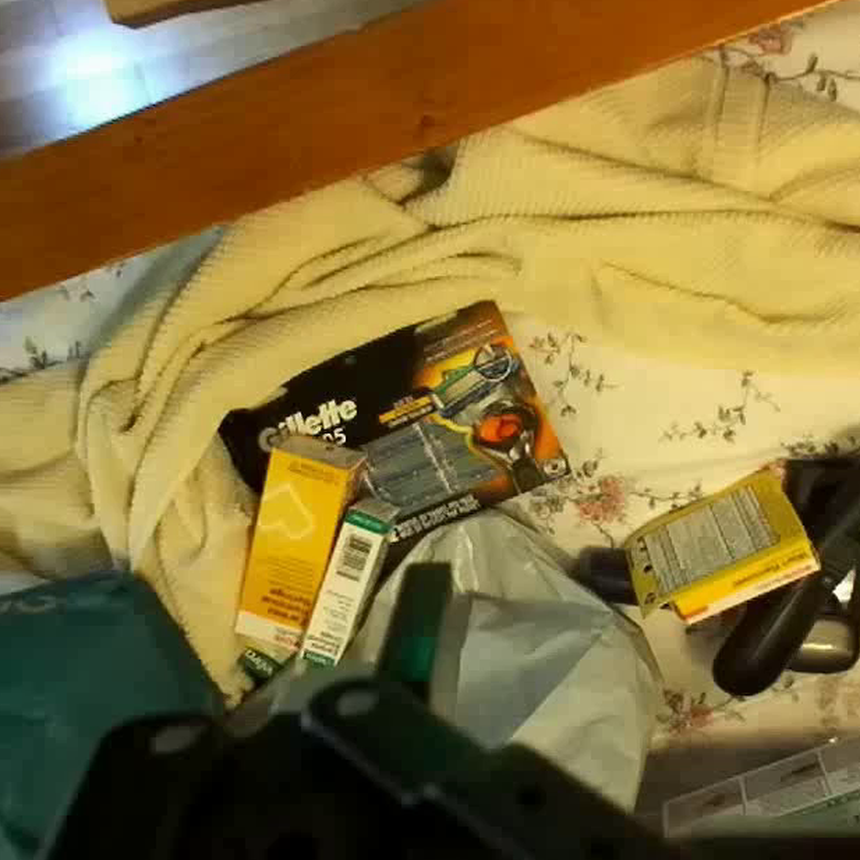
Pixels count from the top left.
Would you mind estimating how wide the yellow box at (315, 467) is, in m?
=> About 0.049 meters
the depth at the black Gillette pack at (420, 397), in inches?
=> About 25.6 inches
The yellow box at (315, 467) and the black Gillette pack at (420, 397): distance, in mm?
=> About 80 millimeters
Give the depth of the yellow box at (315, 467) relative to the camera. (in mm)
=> About 620 millimeters
